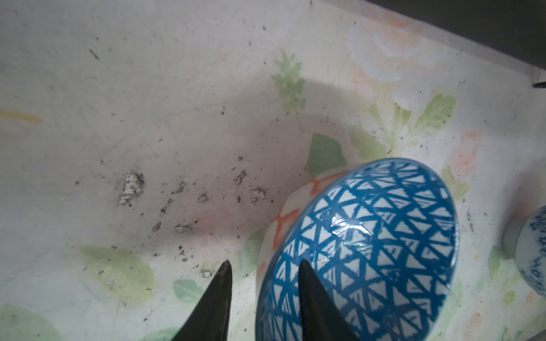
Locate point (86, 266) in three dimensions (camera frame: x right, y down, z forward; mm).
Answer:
(-93, 49, 99)

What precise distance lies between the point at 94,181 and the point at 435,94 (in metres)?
0.25

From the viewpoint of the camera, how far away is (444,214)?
102mm

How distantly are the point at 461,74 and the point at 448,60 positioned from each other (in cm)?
2.1

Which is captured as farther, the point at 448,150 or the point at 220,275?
the point at 448,150

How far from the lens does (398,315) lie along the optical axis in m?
0.12

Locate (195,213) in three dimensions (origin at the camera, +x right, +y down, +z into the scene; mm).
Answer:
(-41, 27, 113)

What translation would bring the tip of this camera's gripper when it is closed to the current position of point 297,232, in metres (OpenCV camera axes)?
(0.021, -0.009, 0.032)

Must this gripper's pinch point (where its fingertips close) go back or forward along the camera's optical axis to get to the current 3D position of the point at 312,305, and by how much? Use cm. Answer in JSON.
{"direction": "back", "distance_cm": 2.2}

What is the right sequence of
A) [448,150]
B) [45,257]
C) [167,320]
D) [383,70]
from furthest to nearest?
[448,150]
[383,70]
[167,320]
[45,257]

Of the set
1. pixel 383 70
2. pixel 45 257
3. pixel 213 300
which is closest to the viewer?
pixel 213 300

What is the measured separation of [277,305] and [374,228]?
0.08 m

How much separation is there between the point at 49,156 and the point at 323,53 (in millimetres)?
156

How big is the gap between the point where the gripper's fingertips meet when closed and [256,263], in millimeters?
40

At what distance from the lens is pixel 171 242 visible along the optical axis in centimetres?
11.1

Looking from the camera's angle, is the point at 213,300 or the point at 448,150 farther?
the point at 448,150

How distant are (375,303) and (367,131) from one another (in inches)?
4.33

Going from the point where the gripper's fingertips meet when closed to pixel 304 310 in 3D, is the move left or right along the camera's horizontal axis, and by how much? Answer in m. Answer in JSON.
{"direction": "right", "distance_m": 0.018}

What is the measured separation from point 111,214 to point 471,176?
31.1 centimetres

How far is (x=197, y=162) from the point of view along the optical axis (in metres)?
0.11

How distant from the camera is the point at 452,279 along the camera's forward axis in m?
0.11

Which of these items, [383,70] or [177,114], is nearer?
[177,114]

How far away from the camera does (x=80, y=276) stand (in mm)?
99

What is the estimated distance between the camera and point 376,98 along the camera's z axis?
14.4 cm

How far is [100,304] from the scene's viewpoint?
0.341ft

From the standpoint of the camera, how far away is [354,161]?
14.6 cm

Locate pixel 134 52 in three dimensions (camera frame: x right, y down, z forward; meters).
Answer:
(-0.063, -0.050, 0.093)
